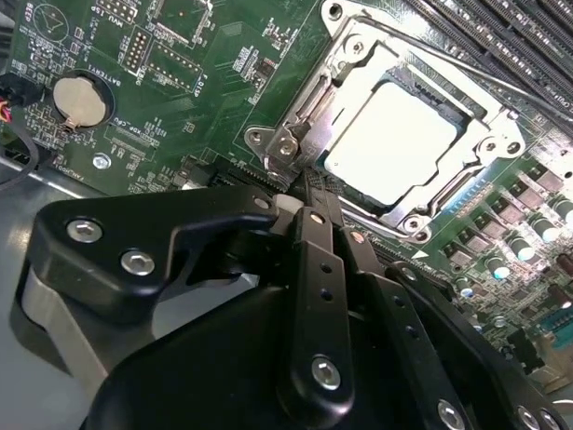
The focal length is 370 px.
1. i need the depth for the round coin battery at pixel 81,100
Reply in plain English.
Estimated at 14.2 cm.
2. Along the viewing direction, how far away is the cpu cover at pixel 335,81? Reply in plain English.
Roughly 13.7 cm from the viewpoint.
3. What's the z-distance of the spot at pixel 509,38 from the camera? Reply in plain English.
13.0 cm or so.
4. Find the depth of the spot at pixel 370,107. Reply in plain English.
About 13.9 cm from the camera.
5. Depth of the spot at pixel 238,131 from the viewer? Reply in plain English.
Its depth is about 15.4 cm.
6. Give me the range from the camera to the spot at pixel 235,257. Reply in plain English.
About 10.7 cm from the camera.
